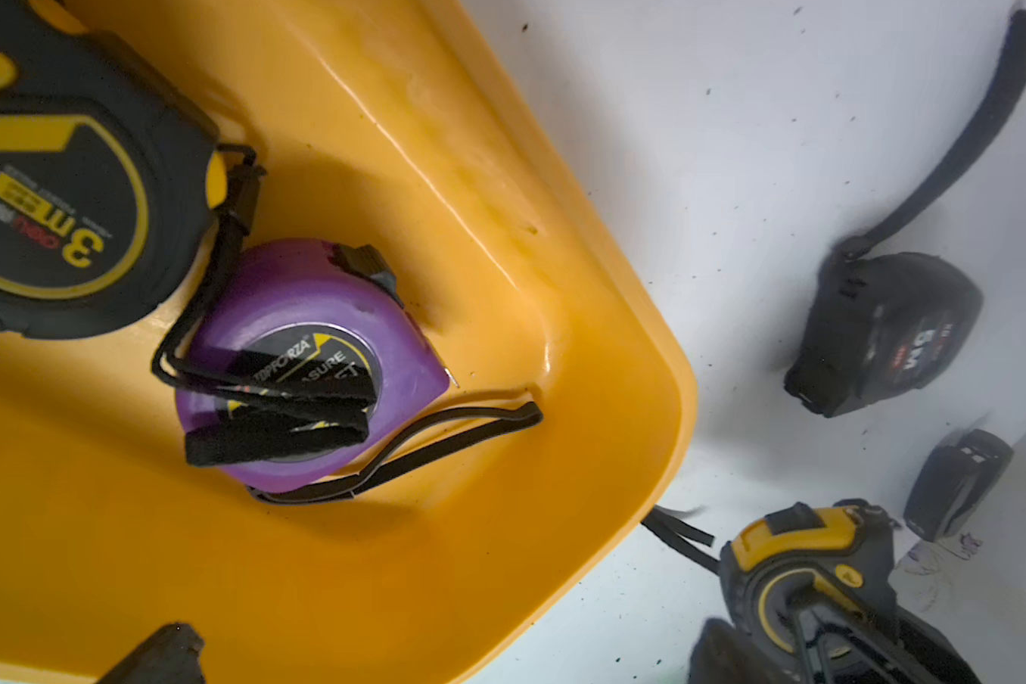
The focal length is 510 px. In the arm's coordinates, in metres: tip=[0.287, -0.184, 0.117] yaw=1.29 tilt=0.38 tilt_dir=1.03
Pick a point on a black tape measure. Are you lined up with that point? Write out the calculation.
Black tape measure: at (33, 163)
Where the gripper would land: (367, 429)
Offset right in the picture: about -0.056 m
Offset up in the picture: about 0.072 m
Picture right, in the arm's axes = (cos(yaw), sin(yaw)) = (cos(1.29), sin(1.29)) = (0.277, 0.961)
Picture up, in the arm's axes = (-sin(yaw), cos(yaw)) = (-0.961, 0.277)
Move = offset right * picture right + offset up * picture up = -0.056 * (0.277, 0.961) + 0.072 * (-0.961, 0.277) = (-0.085, -0.034) m
New position = tip + move = (0.287, -0.184) + (-0.085, -0.034) = (0.202, -0.218) m
Distance to move = sqrt((-0.085)^2 + (-0.034)^2) = 0.092 m
Lined up (within 0.02 m)? 0.092 >= 0.02, so no
